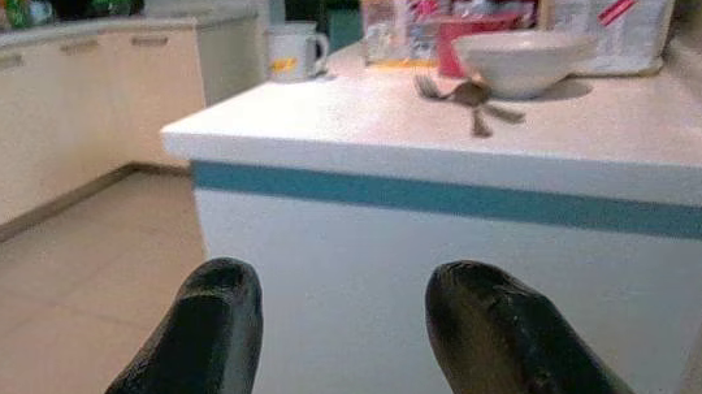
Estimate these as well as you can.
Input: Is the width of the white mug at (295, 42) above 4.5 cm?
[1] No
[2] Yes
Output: 2
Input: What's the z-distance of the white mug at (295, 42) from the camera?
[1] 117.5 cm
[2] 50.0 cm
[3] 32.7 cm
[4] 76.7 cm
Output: 4
